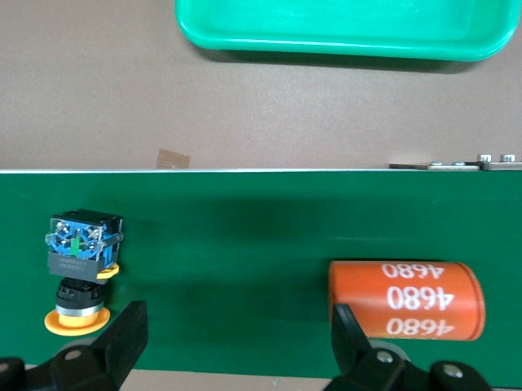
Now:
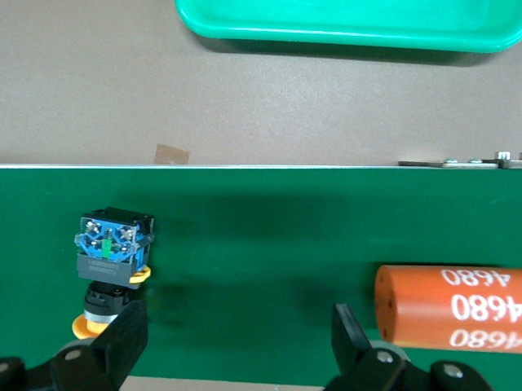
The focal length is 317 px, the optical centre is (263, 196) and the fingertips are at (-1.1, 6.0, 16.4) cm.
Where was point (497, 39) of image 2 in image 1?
[480, 48]
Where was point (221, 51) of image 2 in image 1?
[219, 61]
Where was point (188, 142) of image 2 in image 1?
[188, 147]
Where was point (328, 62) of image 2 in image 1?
[321, 70]
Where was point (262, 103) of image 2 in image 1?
[259, 109]
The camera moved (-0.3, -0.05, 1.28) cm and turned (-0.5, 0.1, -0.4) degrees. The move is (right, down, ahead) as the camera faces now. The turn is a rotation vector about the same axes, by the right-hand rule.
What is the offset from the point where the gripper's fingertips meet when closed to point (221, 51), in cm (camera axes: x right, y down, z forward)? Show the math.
Same point in image 1: (219, 61)
Lens distortion: small
Corrected for the turn = (219, 61) rotated by (0.5, -0.1, 0.4) degrees = (219, 57)
Disparity in y = 57 − 51 = 6 px, too small to triangulate
Estimated depth ≈ 25.3 cm
Right of the camera = (x − centre x) × depth / focal length = (221 − 263) × 25.3 / 317 = -3.4 cm
Down from the camera = (y − centre y) × depth / focal length = (51 − 196) × 25.3 / 317 = -11.6 cm
Offset = (right, down, depth) − fingertips = (-3.4, -11.6, 25.3) − (-1.1, 6.0, 16.4) = (-2.3, -17.6, 8.9) cm
If I closed now, would that point be between the fingertips? no
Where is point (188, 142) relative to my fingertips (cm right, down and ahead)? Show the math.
Same point in image 1: (188, 147)
Lens distortion: small
Corrected for the turn = (188, 147) rotated by (0.5, -0.1, 0.4) degrees = (188, 144)
Disparity in y = 144 − 142 = 2 px, too small to triangulate
Estimated depth ≈ 26.6 cm
Right of the camera = (x − centre x) × depth / focal length = (188 − 263) × 26.6 / 317 = -6.3 cm
Down from the camera = (y − centre y) × depth / focal length = (142 − 196) × 26.6 / 317 = -4.5 cm
Offset = (right, down, depth) − fingertips = (-6.3, -4.5, 26.6) − (-1.1, 6.0, 16.4) = (-5.2, -10.5, 10.2) cm
If I closed now, would that point be between the fingertips? no
